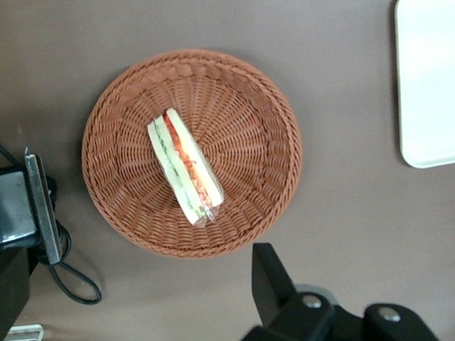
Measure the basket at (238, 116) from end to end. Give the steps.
Physical span ≈ 29.3 cm
Edge pixels: (85, 181), (297, 127)
Apparent span = √((297 - 85)² + (181 - 127)²) = 219 px
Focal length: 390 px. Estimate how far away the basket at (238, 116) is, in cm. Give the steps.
Distance from the camera = focal length × physical span / apparent span = 390 × 29.3 / 219 = 52.2 cm
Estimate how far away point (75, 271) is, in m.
0.61
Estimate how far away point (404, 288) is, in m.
0.63
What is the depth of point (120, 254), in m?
0.61
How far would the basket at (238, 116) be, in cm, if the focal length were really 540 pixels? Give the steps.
Distance from the camera = focal length × physical span / apparent span = 540 × 29.3 / 219 = 72.2 cm
